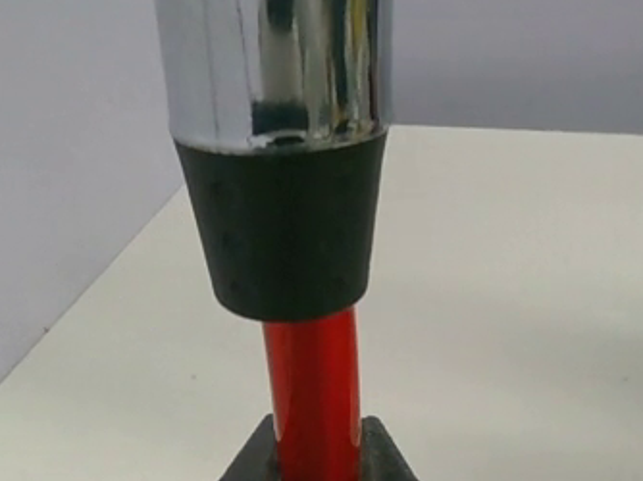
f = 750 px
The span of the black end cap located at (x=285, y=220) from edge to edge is 2 cm.
